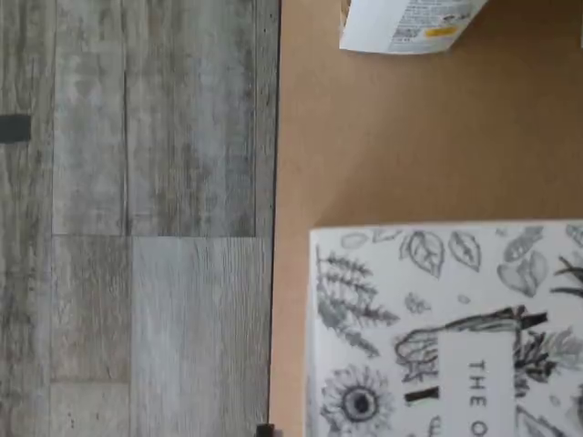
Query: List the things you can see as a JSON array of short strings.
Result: ["white item with plant drawings", "white package with a yellow patch", "brown surface", "grey wood-look floor"]
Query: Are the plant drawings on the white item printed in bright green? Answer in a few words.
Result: No, they're black and grey.
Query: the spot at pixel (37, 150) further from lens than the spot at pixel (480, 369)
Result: yes
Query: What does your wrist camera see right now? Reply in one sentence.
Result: A top-down view shows a white item printed with black-and-white plant drawings on a plain brown surface, with part of a white package near the top and grey wood-look flooring on the left.
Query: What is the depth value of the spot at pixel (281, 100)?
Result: 12 inches
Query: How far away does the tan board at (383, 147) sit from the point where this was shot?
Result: 12 inches
